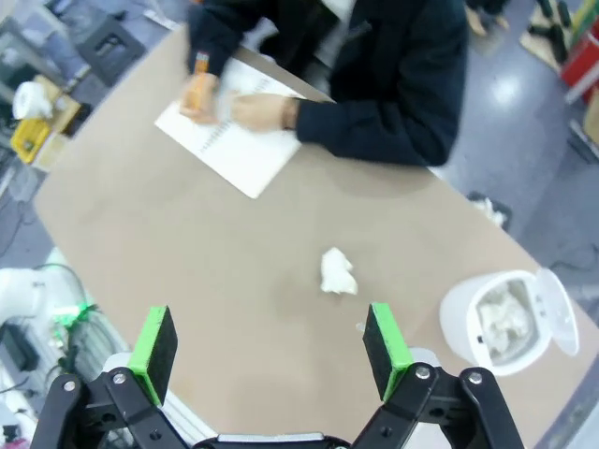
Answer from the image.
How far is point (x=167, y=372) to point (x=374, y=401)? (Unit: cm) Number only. 48.3
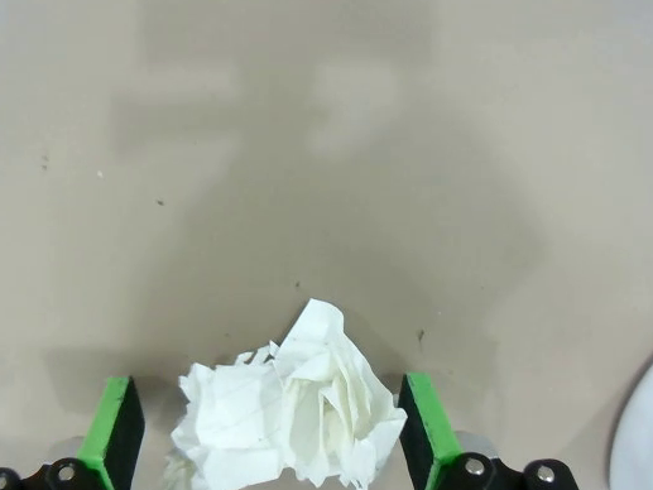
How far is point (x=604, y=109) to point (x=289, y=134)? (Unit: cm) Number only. 9.9
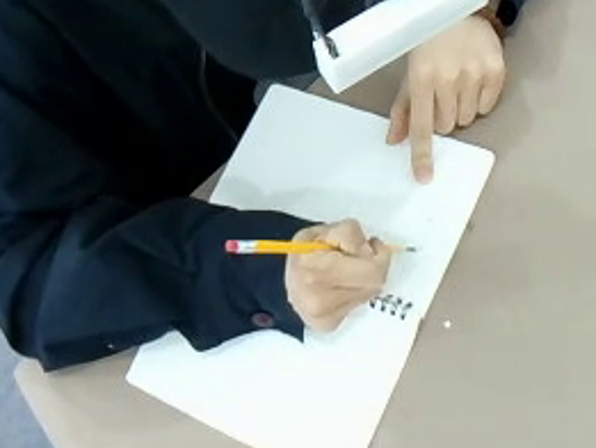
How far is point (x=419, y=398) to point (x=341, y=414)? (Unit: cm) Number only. 5.9
